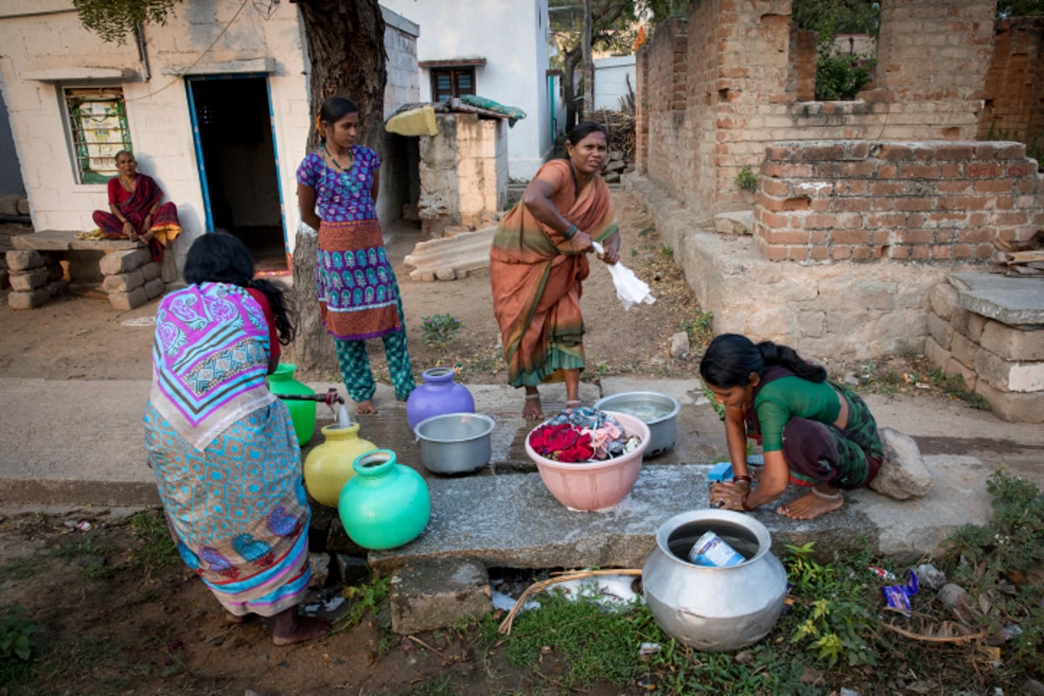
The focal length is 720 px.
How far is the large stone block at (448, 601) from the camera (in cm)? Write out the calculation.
Opposite edges: (389, 597), (491, 597)
Physical size: about 36.5 cm
Size in pixels = 491 - 389 = 102 px
Depth = focal length * physical size / size in pixels = 720 * 36.5 / 102 = 257.6 cm
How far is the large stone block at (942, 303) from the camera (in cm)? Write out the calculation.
Opposite edges: (945, 282), (945, 319)
Physical size: about 24.1 cm
Size in pixels = 319 - 282 = 37 px
Depth = focal length * physical size / size in pixels = 720 * 24.1 / 37 = 469.0 cm
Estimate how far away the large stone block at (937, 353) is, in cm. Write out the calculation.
Opposite edges: (925, 337), (951, 358)
Physical size: about 21.5 cm
Size in pixels = sqrt((951 - 925)^2 + (358 - 337)^2) = 33 px
Depth = focal length * physical size / size in pixels = 720 * 21.5 / 33 = 469.1 cm
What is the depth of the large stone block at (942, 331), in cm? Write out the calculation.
Opposite edges: (930, 311), (948, 350)
Physical size: about 27.9 cm
Size in pixels = sqrt((948 - 930)^2 + (350 - 311)^2) = 43 px
Depth = focal length * physical size / size in pixels = 720 * 27.9 / 43 = 467.2 cm
